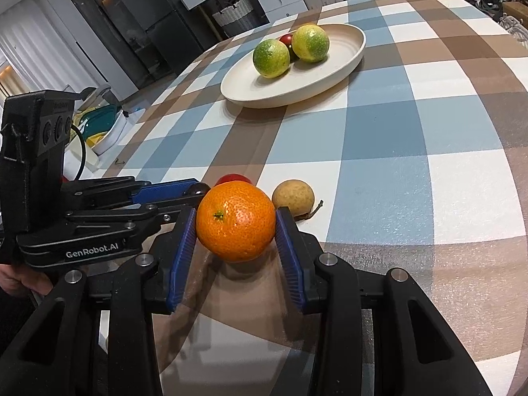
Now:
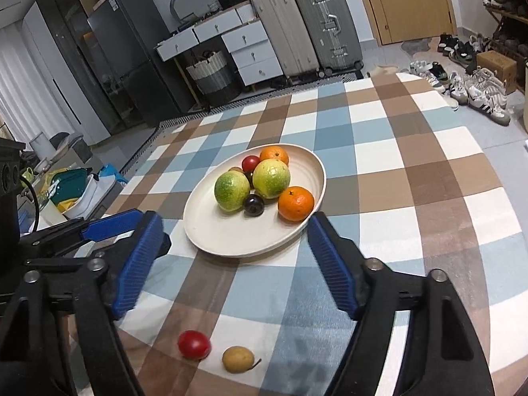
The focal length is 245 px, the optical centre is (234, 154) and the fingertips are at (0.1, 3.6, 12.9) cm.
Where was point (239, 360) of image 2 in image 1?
[293, 191]
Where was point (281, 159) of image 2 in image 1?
[318, 27]
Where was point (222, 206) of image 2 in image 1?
[263, 73]
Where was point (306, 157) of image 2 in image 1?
[342, 31]
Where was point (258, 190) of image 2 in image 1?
[299, 53]
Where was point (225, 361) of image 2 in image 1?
[275, 200]
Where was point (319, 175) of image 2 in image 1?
[359, 40]
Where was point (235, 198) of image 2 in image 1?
[275, 59]
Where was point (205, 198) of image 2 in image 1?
[245, 74]
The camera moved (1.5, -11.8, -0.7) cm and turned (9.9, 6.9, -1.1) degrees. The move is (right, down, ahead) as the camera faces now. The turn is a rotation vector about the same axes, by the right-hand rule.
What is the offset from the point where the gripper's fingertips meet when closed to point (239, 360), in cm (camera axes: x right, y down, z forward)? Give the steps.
Same point in image 1: (293, 191)
Lens distortion: too large to triangulate
Depth ≈ 14.5 cm
Right of the camera ≈ 0.3 cm
Down from the camera ≈ 16.5 cm
Offset = (right, down, depth) - fingertips = (0.3, 16.5, 14.5) - (0.1, 3.6, 12.9) = (0.2, 12.9, 1.6) cm
Between the fingers? no
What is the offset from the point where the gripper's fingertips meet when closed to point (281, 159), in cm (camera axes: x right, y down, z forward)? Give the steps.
Same point in image 1: (318, 27)
Lens distortion: too large to triangulate
Depth ≈ 33.4 cm
Right of the camera = (x - centre x) · depth / focal length = (281 - 234) · 33.4 / 245 = 6.4 cm
Down from the camera = (y - centre y) · depth / focal length = (159 - 154) · 33.4 / 245 = 0.7 cm
Offset = (right, down, depth) - fingertips = (6.4, 0.7, 33.4) - (0.1, 3.6, 12.9) = (6.3, -2.9, 20.5) cm
Between the fingers? no
